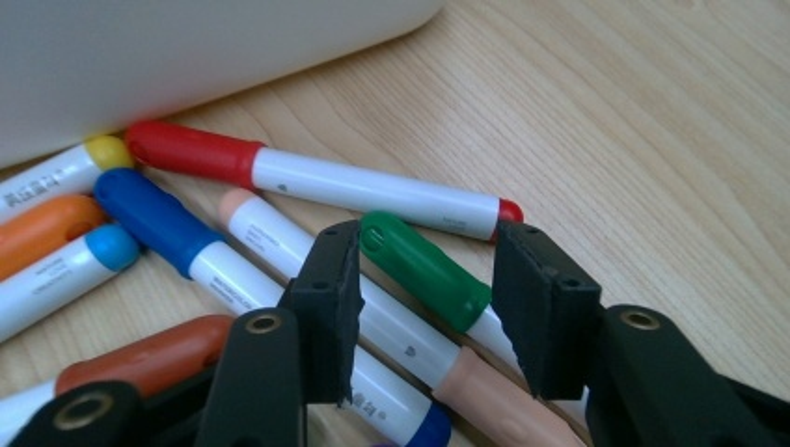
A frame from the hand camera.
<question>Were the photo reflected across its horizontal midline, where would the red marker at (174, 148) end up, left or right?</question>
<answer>Left</answer>
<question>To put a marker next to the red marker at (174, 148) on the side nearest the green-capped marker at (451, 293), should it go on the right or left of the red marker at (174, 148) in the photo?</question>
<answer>Right</answer>
